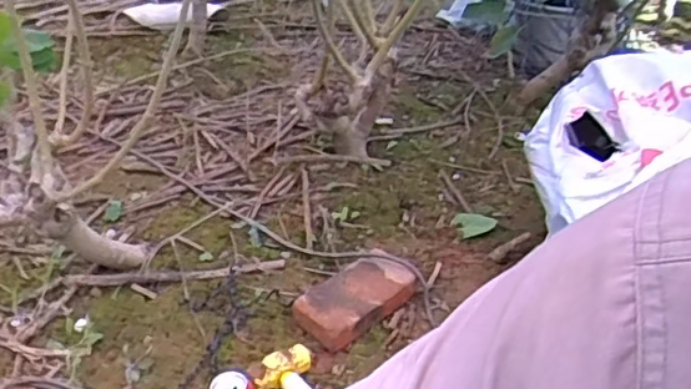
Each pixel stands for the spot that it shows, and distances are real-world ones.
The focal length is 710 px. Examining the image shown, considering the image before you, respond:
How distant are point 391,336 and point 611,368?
1131 mm

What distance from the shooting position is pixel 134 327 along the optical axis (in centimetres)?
126.7

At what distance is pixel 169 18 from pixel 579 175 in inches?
81.78

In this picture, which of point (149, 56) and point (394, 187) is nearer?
point (394, 187)

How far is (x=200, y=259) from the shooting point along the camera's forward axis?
4.865ft

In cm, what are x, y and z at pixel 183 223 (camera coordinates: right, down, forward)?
(-36.8, 6.7, 162.0)

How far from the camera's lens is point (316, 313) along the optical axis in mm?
1308

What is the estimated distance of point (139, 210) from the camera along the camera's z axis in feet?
5.433

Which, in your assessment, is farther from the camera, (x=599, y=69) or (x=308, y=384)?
(x=599, y=69)

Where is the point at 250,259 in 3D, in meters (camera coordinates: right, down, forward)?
(-0.198, 0.136, 1.479)

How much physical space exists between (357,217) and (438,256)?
21.7 cm

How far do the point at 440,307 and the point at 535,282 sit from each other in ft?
3.883

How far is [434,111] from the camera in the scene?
7.785 ft

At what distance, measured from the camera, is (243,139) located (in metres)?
2.020

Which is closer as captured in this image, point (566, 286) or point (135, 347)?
point (566, 286)

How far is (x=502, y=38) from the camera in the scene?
234.3cm

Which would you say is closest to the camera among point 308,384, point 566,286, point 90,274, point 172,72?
point 566,286

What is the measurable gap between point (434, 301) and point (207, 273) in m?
0.459

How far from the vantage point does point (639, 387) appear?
222mm

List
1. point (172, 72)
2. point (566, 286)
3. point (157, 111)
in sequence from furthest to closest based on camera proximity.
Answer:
point (172, 72)
point (157, 111)
point (566, 286)

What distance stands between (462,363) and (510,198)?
5.130 feet

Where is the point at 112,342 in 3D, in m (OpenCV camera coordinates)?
(-0.400, 0.254, 1.225)

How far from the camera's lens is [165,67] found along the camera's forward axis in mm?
2440
